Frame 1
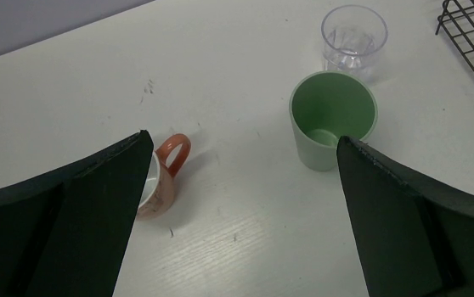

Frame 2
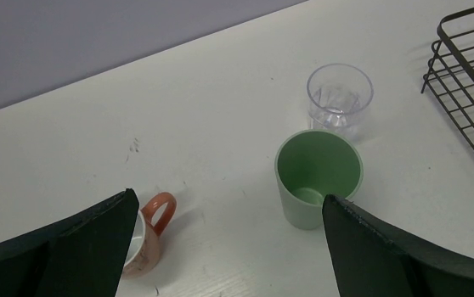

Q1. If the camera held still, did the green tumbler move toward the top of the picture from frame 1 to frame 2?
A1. No

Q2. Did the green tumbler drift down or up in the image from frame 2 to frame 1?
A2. Up

